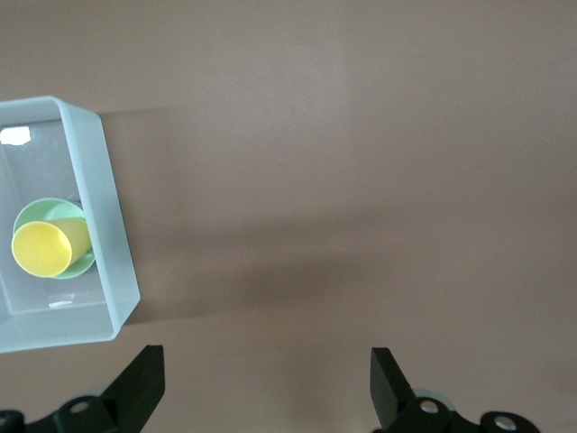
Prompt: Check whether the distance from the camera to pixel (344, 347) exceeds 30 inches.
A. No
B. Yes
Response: A

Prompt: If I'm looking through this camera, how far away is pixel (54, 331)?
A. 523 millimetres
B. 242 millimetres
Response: A

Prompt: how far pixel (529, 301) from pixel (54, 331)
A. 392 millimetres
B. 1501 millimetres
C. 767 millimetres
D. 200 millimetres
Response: C

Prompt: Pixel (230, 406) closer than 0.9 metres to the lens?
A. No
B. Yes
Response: B

